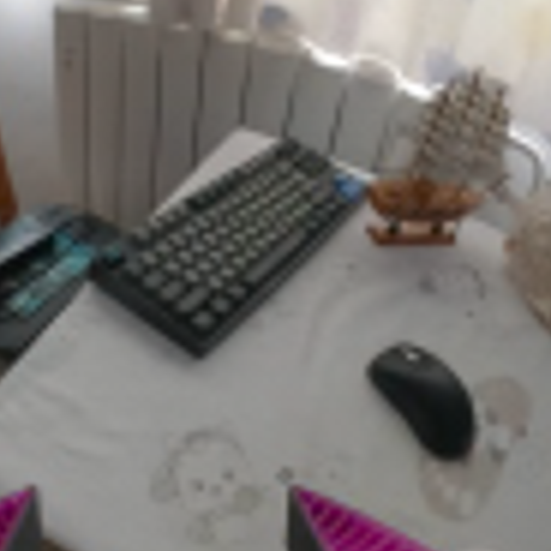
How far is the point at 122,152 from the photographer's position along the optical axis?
1.065 m

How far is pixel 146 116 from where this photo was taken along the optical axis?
3.251 ft

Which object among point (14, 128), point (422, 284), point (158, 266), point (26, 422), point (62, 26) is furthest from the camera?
point (14, 128)

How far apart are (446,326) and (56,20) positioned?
899 millimetres

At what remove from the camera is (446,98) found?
508 millimetres

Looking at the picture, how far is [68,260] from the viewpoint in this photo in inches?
35.51

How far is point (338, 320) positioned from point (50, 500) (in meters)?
0.316

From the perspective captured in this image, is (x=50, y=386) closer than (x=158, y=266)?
Yes

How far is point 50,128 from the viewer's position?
3.905 ft

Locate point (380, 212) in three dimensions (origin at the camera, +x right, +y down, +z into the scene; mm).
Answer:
(122, -72, 592)

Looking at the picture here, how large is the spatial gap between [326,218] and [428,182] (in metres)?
0.129

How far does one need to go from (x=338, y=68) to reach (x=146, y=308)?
0.574 m

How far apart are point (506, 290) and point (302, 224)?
28.6 centimetres

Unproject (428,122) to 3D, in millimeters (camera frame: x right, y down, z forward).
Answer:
(169, -162, 532)

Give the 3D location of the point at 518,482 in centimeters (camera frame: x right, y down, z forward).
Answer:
(23.6, 18.4, 42.3)

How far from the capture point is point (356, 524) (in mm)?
127

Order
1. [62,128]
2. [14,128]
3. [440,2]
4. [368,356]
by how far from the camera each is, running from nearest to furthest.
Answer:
[368,356], [440,2], [62,128], [14,128]

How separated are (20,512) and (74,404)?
0.916 feet

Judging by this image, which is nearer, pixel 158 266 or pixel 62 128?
pixel 158 266

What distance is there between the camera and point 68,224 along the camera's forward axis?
3.197 ft

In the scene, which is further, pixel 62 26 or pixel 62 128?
pixel 62 128

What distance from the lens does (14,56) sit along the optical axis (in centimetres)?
106.9

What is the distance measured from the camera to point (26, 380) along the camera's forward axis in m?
0.383
